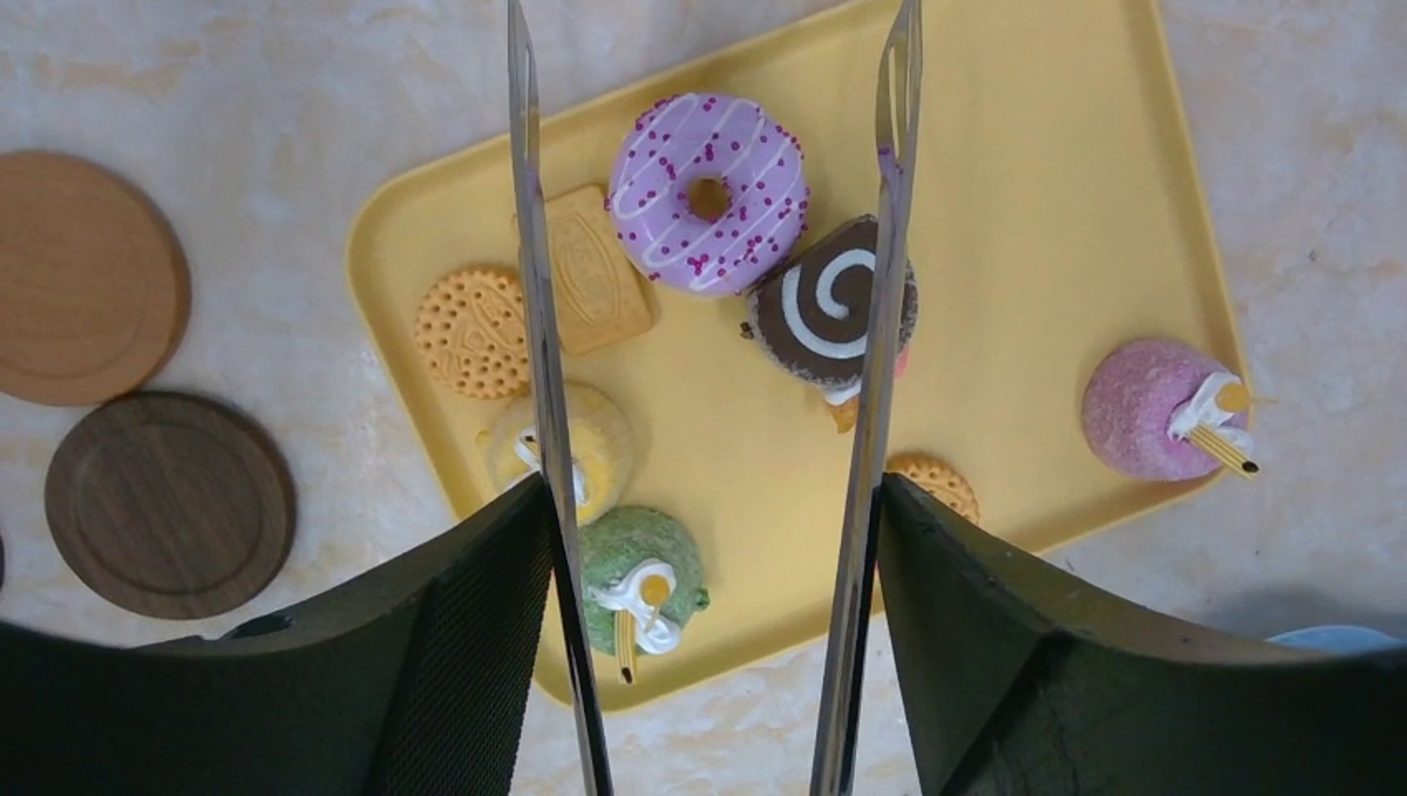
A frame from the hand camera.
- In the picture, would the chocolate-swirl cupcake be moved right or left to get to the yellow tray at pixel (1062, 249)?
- Right.
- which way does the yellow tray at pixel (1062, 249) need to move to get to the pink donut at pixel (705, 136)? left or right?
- Left.
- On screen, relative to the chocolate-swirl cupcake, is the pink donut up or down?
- Up.
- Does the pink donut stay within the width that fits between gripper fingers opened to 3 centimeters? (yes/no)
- No.
